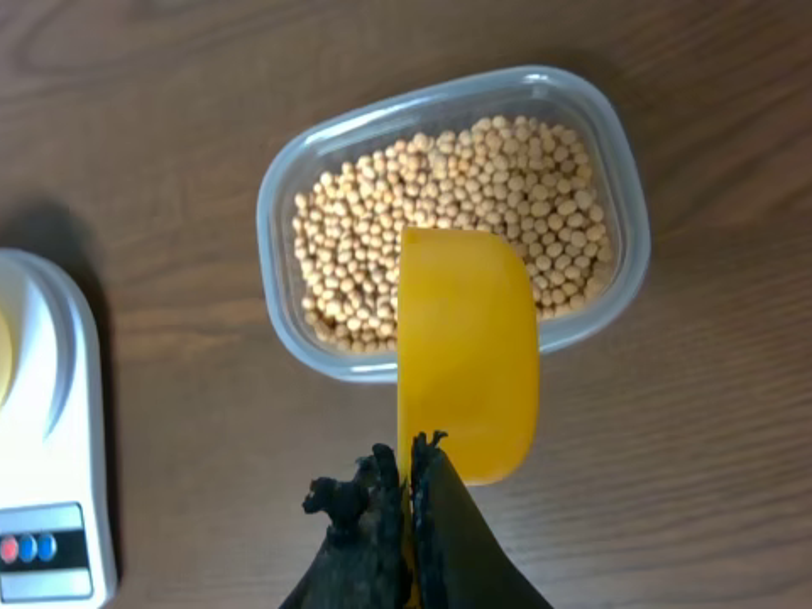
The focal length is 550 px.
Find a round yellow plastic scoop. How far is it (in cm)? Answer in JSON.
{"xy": [467, 313], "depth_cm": 11.7}
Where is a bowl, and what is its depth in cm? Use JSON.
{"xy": [538, 92], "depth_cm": 23.1}
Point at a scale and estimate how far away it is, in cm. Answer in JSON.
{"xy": [0, 510], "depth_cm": 32.4}
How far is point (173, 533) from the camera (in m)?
0.317
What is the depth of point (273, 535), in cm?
30.1
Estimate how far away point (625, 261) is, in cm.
20.7
